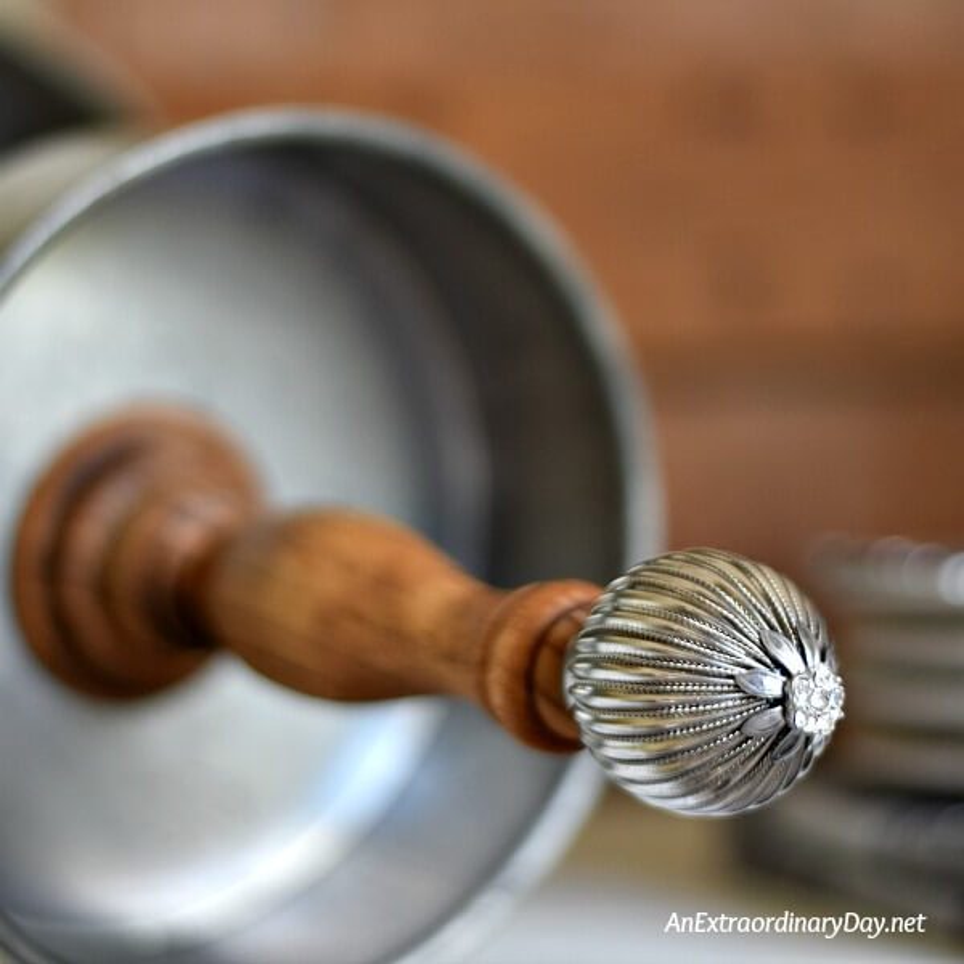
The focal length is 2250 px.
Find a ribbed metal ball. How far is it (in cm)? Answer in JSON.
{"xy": [704, 682], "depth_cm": 32.6}
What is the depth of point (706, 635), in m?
0.33
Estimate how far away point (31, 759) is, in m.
0.46
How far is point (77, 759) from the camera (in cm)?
47.1
